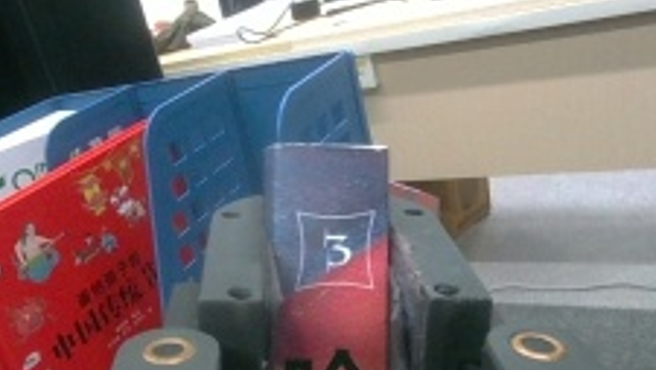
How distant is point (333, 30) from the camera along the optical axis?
1.588 meters

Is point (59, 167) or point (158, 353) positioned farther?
point (59, 167)

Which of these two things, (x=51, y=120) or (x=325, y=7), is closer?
(x=51, y=120)

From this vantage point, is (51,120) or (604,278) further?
(604,278)

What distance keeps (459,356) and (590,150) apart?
5.008 ft

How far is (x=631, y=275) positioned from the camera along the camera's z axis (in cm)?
168.7

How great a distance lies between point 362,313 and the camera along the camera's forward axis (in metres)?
0.092

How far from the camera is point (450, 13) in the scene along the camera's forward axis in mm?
1465

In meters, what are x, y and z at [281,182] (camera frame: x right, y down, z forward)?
(-0.007, 0.000, 0.094)

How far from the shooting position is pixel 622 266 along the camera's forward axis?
1.728m

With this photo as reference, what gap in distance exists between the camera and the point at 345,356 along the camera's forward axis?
0.299 feet

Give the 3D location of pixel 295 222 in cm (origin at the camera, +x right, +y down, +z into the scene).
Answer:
(-0.5, 0.6, 9.3)

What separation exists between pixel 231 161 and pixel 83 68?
44.37 inches

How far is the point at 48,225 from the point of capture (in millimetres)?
340

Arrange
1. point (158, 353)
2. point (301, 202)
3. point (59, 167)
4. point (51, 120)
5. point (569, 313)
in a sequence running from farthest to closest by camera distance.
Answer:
point (569, 313) → point (51, 120) → point (59, 167) → point (301, 202) → point (158, 353)

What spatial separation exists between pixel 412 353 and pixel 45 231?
1.002 ft

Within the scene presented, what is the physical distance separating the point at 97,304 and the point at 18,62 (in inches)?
46.69

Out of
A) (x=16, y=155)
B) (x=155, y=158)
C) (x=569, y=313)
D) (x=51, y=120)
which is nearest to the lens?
(x=155, y=158)

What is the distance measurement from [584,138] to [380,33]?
1.688 ft

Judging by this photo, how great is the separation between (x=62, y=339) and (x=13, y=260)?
0.189ft

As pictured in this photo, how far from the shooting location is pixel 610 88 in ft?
4.655

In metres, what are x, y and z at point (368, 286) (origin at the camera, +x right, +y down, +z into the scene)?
(0.006, 0.015, 0.093)

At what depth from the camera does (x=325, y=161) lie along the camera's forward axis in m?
0.096
